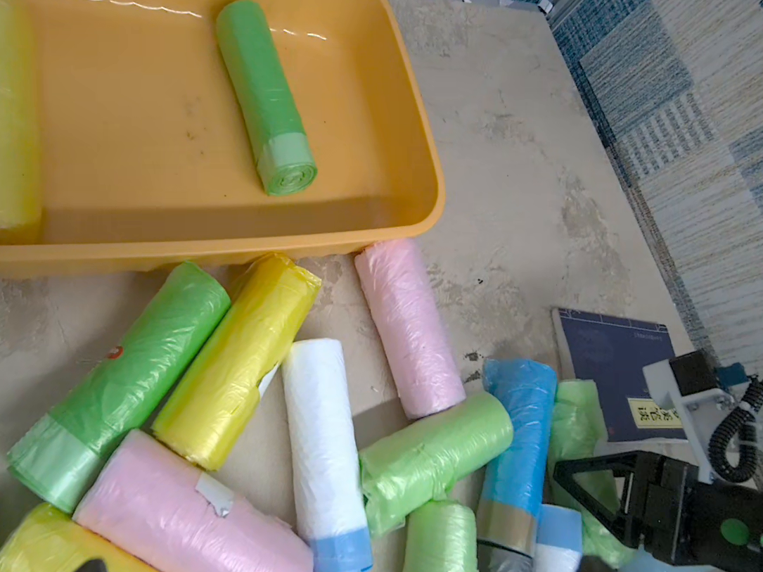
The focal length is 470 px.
Compared with 10cm, is the green roll wider? Answer yes or no.
No.
State whether the green roll lies to the right or left of the orange-yellow storage box at (145, 257) as seen in the image.
Right.
In the displayed image, does the green roll lie down or up relative to the orange-yellow storage box at (145, 257)?
Up.
